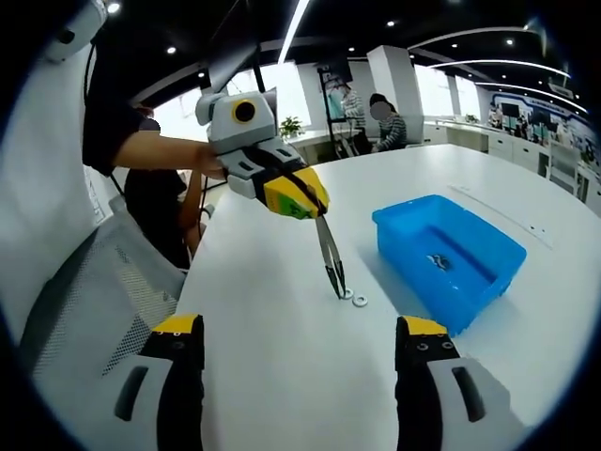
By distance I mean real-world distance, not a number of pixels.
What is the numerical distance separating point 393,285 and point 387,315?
40 millimetres

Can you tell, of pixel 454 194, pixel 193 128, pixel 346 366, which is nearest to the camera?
pixel 346 366

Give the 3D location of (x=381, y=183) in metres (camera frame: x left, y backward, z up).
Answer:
(-0.196, -0.453, 0.112)

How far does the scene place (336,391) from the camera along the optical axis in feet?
0.37

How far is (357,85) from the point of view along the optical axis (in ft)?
11.52

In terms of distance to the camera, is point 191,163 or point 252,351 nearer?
point 252,351

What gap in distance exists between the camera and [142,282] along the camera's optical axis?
22.3 centimetres

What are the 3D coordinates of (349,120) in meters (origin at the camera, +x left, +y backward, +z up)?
(-0.501, -1.819, 1.137)

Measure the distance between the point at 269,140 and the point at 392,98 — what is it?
4.24 m

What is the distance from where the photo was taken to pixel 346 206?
0.38 meters

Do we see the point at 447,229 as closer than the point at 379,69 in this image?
Yes

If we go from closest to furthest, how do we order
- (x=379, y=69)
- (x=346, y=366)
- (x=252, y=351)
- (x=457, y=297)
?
(x=457, y=297) → (x=346, y=366) → (x=252, y=351) → (x=379, y=69)

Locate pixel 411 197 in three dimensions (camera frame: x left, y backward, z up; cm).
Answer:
(-22.3, -35.6, 6.4)

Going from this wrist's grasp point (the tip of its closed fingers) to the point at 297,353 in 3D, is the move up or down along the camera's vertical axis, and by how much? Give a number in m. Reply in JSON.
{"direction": "down", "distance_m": 0.050}

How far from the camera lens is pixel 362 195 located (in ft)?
1.34

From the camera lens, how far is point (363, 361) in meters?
0.13

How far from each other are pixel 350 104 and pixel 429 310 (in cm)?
226.1

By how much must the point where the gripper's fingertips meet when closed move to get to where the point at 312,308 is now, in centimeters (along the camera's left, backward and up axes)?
(-0.7, -7.0, -2.1)

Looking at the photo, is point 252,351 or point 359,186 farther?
point 359,186

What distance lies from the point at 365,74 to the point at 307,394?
5.16 meters

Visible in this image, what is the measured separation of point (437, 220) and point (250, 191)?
258 millimetres

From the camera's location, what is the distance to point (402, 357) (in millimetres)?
71

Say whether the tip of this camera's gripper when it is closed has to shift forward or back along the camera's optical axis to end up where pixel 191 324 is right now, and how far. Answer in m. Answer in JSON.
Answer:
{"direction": "back", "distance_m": 0.037}

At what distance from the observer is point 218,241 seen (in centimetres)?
37.1

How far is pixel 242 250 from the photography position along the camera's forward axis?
1.057 feet

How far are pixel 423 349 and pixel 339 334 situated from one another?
107 mm

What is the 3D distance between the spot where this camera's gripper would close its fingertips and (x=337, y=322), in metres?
0.06
